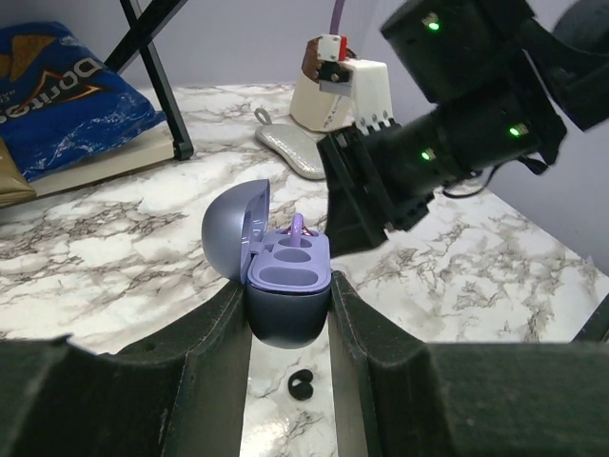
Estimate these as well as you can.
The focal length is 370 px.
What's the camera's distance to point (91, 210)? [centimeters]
41.0 cm from the camera.
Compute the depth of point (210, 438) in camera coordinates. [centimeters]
Its depth is about 8.3 cm.
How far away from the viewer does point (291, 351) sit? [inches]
13.8 in or so.
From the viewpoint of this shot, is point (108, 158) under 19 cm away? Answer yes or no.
No.
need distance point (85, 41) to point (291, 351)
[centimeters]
I'd say 54.3 cm.
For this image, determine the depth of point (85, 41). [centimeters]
Looks like 54.7 cm.
